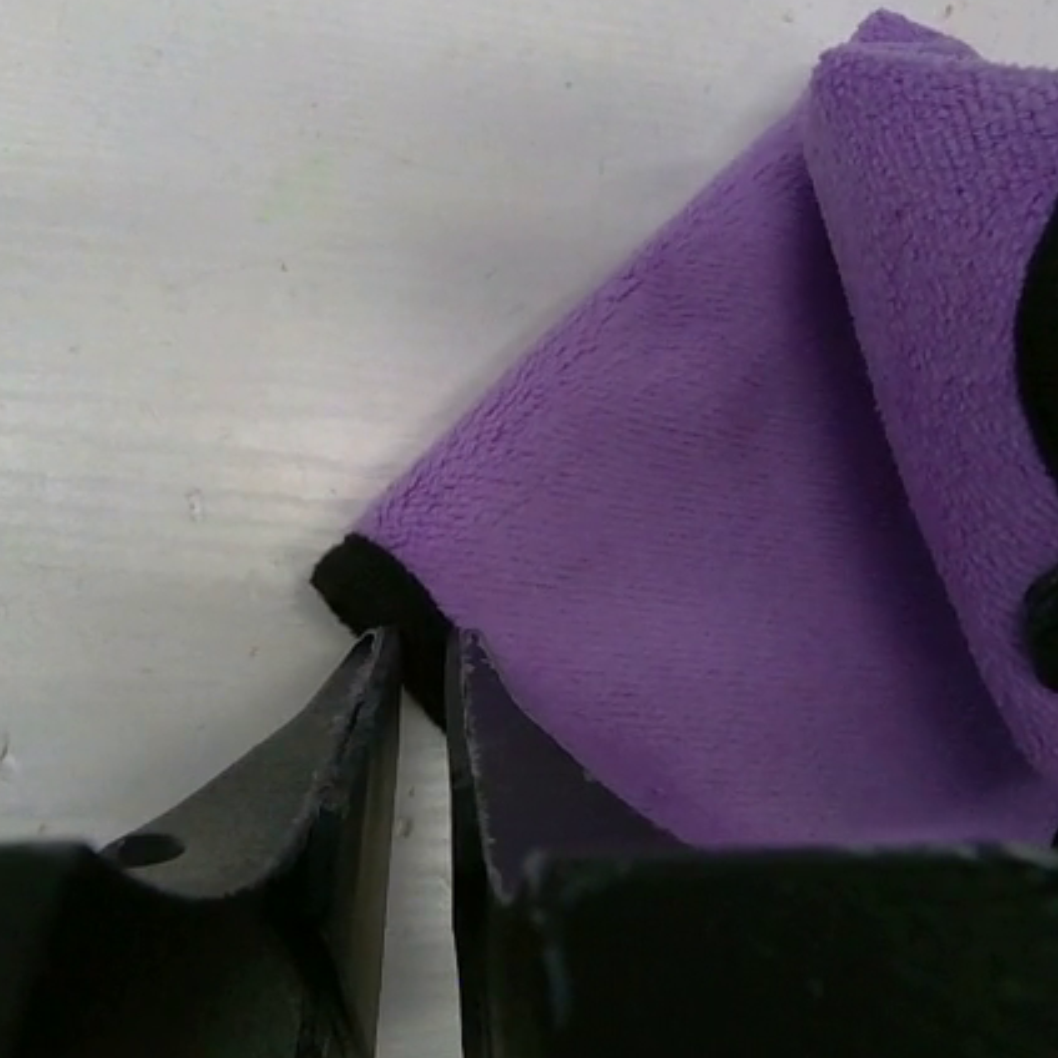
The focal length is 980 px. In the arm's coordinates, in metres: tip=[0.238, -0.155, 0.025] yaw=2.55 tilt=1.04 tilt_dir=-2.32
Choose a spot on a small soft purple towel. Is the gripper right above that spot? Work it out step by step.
Small soft purple towel: pixel (749, 517)
Spot straight below the gripper: (413, 648)
Offset right in the picture ≈ 0.062 m
Offset up in the picture ≈ 0.024 m
Picture right, in the arm's axes = (cos(yaw), sin(yaw)) = (cos(2.55), sin(2.55)) = (-0.830, 0.558)
Picture up, in the arm's axes = (-sin(yaw), cos(yaw)) = (-0.558, -0.830)
Move = offset right × picture right + offset up × picture up = 0.062 × (-0.830, 0.558) + 0.024 × (-0.558, -0.830) = (-0.065, 0.015) m
Target = tip + move = (0.238, -0.155) + (-0.065, 0.015) = (0.173, -0.140) m
Distance to move = √((-0.065)² + 0.015²) = 0.067 m
Lined up (within 0.02 m)? 0.067 ≥ 0.02, so no
